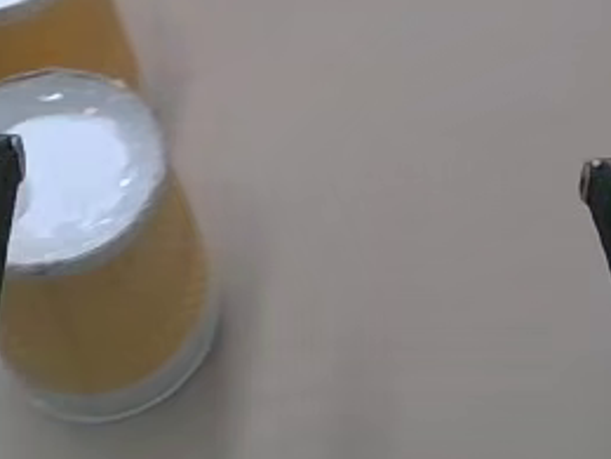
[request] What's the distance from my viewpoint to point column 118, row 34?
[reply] 289 millimeters
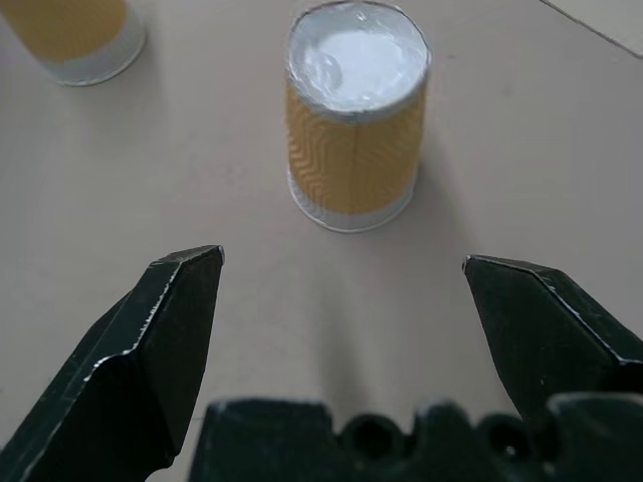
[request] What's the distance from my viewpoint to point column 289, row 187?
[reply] 222 millimeters
